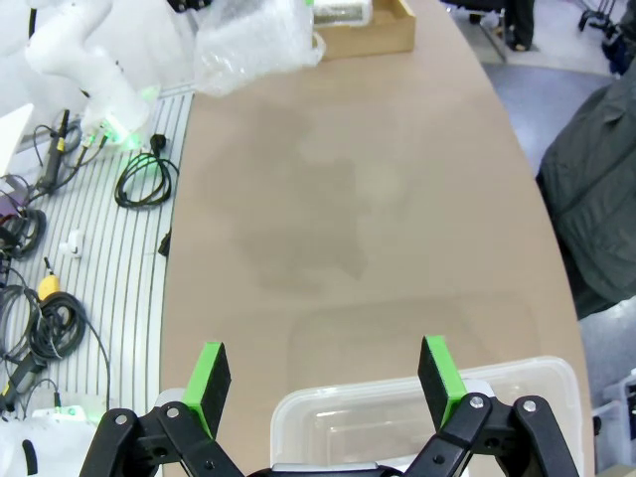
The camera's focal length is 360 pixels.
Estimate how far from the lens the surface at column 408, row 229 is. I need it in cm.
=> About 50.9cm
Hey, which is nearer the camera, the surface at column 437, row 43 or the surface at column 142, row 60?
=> The surface at column 437, row 43
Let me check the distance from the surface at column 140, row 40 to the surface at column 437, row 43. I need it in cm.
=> About 77.9cm
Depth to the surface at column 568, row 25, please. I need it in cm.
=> About 211.4cm
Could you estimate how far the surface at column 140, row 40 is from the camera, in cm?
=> About 81.2cm
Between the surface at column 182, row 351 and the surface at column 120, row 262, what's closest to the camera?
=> The surface at column 182, row 351
